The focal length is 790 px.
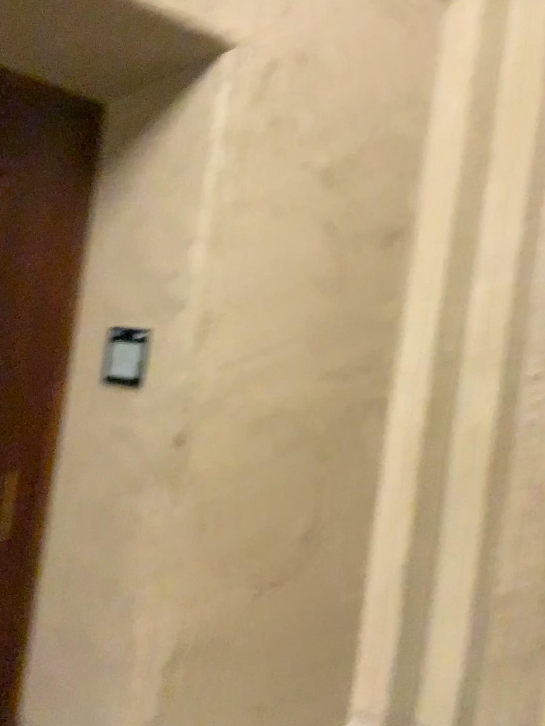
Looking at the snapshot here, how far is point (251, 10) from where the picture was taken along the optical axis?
8.88ft

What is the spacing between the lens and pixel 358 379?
10.4ft

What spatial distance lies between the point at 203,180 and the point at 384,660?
1.98 m

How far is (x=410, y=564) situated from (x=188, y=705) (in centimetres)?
104

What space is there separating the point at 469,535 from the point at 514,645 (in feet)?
1.46

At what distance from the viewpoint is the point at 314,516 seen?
306 centimetres

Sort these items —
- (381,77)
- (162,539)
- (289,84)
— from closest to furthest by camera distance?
(162,539) < (289,84) < (381,77)

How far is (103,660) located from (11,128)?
187 cm

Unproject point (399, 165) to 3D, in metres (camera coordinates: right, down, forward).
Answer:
(0.51, -0.80, 3.21)

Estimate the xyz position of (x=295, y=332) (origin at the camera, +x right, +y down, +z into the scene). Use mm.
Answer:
(87, -115, 2942)

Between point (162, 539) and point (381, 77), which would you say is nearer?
point (162, 539)

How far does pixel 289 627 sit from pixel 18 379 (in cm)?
137

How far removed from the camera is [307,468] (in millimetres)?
3021

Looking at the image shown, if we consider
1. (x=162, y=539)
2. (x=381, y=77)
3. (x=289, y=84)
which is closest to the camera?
(x=162, y=539)

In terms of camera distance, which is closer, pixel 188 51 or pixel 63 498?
pixel 188 51

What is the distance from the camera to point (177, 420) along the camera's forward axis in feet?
8.67

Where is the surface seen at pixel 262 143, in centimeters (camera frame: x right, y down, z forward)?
(-3, -77, 279)

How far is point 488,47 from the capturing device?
3315 millimetres

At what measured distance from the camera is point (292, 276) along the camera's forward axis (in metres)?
2.91

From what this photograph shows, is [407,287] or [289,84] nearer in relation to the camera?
[289,84]

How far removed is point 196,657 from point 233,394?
912 millimetres

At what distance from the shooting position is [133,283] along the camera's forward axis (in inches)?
110

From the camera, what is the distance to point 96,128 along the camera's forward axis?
2993mm
